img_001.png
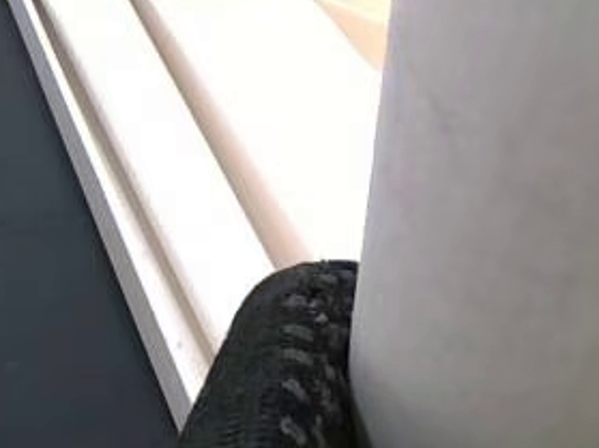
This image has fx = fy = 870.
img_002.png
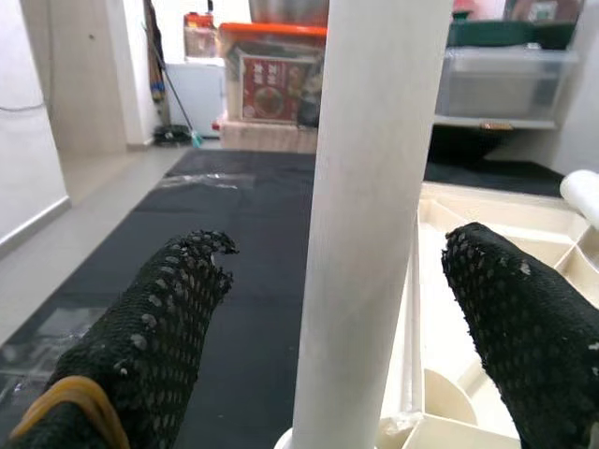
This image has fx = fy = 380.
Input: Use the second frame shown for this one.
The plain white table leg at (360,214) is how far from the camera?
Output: That's 11 centimetres.
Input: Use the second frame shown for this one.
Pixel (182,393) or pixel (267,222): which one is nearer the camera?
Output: Pixel (182,393) is closest.
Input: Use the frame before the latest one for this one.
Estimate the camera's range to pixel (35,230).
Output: About 34 centimetres.
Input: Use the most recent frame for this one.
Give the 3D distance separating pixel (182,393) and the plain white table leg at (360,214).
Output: About 7 centimetres, straight-line.
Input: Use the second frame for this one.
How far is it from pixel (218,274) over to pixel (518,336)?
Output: I get 7 centimetres.
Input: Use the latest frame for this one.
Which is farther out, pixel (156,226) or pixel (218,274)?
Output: Pixel (156,226) is the farther one.
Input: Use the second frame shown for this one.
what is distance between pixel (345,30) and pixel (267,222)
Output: Around 44 centimetres, point to point.
